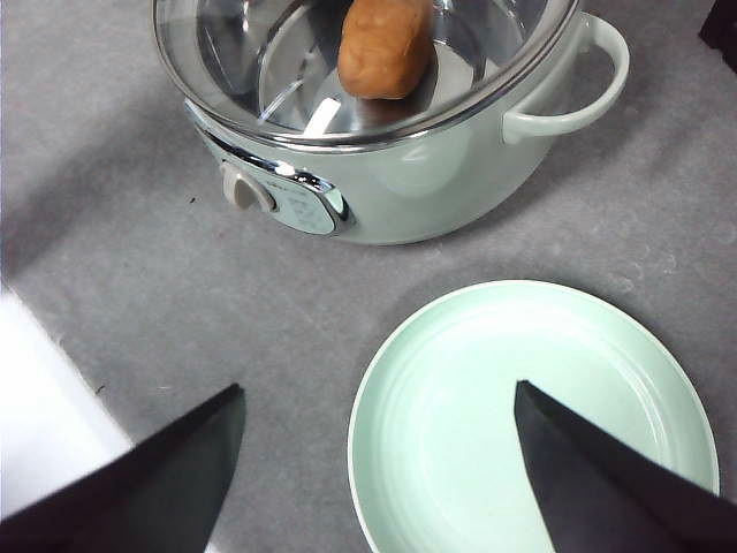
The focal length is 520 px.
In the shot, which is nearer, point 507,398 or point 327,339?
point 507,398

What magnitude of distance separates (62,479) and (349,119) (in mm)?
323

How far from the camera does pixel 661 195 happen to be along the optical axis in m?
0.353

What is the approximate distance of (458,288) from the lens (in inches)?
14.07

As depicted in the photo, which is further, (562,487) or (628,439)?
(628,439)

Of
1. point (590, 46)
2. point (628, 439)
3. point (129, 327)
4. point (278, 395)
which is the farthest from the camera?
point (129, 327)

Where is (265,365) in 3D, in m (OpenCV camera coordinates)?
(-0.079, 0.063, 0.364)

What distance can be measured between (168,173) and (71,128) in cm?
11.7

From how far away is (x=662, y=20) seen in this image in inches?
15.65

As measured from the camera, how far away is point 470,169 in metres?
0.281

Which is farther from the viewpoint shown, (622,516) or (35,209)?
(35,209)

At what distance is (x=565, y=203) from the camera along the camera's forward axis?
364 mm

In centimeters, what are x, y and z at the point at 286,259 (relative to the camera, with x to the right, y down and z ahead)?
(-6.9, -1.1, 38.8)

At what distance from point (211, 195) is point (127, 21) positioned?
0.736 feet

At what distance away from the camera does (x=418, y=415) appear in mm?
330

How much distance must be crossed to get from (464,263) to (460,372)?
0.252ft

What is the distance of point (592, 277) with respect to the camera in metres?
0.344

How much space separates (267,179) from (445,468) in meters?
0.201

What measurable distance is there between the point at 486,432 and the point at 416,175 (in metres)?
0.164

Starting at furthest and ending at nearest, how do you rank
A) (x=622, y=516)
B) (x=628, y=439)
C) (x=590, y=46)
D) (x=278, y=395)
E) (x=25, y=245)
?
(x=25, y=245), (x=278, y=395), (x=628, y=439), (x=590, y=46), (x=622, y=516)

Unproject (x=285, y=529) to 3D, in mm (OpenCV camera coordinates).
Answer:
(-58, 159, 327)

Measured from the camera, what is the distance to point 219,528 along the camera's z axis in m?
0.334

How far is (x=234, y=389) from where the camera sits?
0.403 ft
